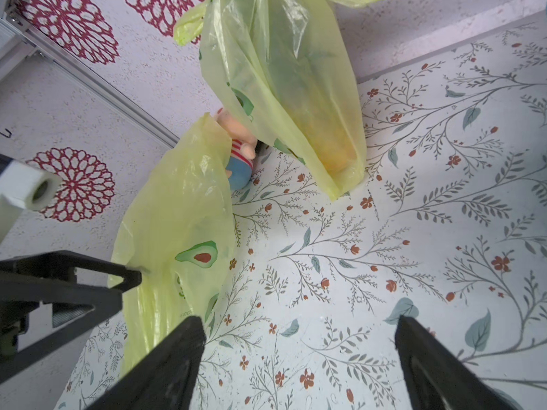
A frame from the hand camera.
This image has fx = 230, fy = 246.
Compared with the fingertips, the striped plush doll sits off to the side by 4.2 in left.
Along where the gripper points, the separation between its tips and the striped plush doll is 14.5 in.
